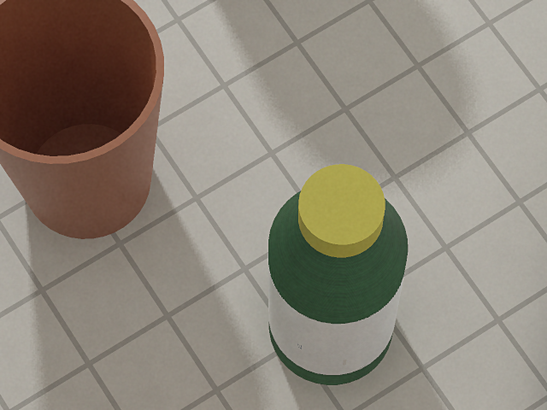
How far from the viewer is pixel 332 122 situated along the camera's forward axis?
0.82 m

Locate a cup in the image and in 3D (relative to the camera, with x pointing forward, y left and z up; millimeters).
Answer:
[79, 108], at (808, 82, 41)

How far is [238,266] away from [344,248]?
14.6 centimetres

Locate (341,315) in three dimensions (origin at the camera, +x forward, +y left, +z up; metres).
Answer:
(0.697, -0.025, -0.040)

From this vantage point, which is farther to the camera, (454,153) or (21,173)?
(454,153)

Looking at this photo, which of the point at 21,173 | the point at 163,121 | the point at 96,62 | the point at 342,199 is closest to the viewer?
the point at 342,199

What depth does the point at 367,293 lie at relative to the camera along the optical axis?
0.69 m

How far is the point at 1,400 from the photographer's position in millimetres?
780

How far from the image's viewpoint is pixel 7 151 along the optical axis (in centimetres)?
70.0

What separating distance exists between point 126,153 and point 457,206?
16.4cm

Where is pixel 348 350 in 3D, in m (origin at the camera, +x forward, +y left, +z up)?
(0.739, -0.029, -0.056)

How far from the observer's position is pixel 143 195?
0.79m

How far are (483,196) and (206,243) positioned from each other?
119 millimetres

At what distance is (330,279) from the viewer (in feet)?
2.24

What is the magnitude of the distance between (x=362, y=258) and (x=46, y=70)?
6.86 inches

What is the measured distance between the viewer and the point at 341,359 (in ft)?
2.45

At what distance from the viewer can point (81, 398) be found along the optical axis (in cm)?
78.0

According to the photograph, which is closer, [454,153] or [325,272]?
[325,272]
